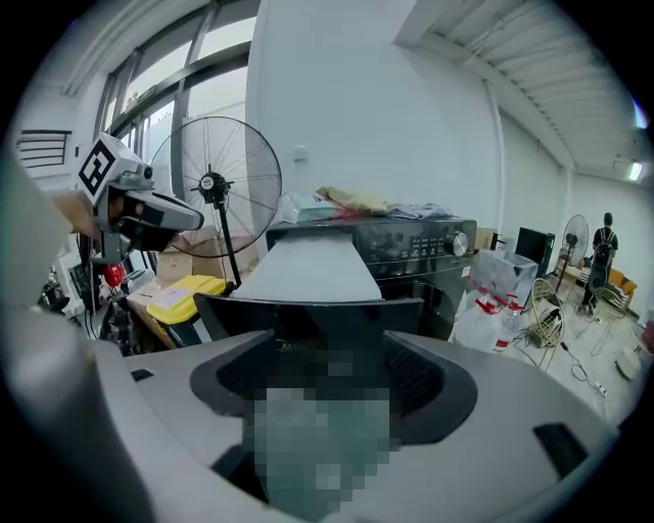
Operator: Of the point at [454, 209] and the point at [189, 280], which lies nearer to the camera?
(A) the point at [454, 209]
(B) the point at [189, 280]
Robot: (B)
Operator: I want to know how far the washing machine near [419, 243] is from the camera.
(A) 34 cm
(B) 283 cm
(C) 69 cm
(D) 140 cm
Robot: (A)
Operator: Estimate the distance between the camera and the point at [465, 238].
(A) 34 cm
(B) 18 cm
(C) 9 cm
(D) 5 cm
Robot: (A)
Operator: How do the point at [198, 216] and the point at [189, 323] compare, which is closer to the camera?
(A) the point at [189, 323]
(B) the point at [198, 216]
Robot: (B)
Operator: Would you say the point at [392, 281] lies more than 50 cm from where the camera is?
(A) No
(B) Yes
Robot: (A)
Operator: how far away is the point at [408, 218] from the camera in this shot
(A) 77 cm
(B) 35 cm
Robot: (B)
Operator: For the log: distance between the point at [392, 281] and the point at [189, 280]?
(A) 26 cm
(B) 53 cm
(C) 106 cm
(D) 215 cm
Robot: (C)
